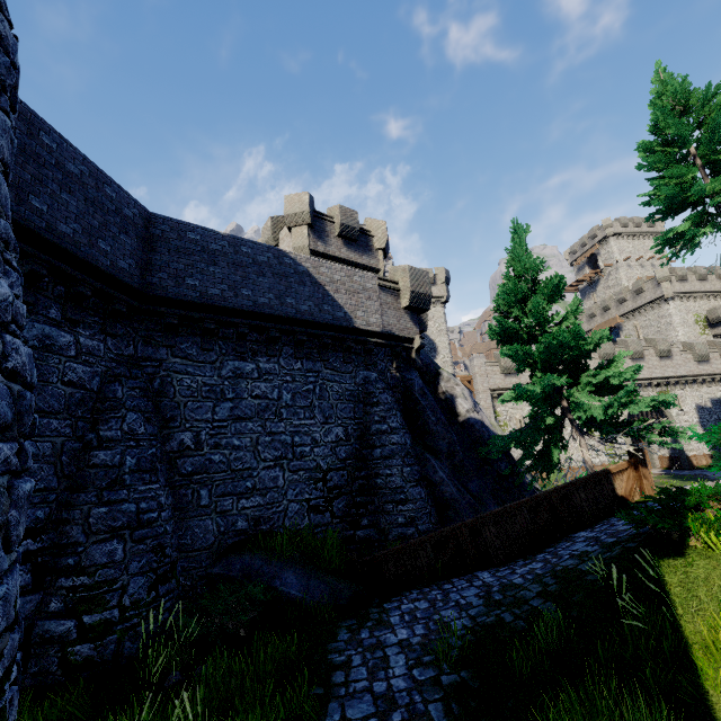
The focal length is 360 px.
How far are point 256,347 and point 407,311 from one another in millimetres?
7013

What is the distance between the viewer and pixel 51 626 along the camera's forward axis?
640 cm

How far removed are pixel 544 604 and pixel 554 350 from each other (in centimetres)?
783

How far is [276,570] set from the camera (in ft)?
29.6

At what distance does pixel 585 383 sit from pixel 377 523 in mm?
8207

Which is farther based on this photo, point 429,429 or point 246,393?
point 429,429

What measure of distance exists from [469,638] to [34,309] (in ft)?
33.5

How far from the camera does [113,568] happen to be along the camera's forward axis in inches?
273

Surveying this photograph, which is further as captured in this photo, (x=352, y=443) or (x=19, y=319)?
(x=352, y=443)

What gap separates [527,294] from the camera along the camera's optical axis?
13.0 m

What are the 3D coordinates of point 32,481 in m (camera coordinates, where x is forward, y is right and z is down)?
(3.83, -3.49, 1.29)

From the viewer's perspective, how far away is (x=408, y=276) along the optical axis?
1537cm

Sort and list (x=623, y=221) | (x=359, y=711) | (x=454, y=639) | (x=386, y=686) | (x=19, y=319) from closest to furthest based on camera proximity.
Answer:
(x=19, y=319), (x=359, y=711), (x=386, y=686), (x=454, y=639), (x=623, y=221)

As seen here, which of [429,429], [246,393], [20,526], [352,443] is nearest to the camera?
[20,526]

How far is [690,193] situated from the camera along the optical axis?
1542 cm

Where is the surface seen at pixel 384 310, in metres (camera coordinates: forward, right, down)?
(14.87, 1.00, -2.07)

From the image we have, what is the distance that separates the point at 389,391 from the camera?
46.0 ft

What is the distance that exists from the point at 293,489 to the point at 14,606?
8008 mm

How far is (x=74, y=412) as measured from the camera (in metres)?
7.75

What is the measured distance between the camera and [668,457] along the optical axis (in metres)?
34.3

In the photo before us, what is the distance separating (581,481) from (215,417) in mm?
10867

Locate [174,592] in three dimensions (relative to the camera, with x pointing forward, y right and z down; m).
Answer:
(7.84, -4.06, 5.04)

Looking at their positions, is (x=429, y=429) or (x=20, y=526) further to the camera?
(x=429, y=429)
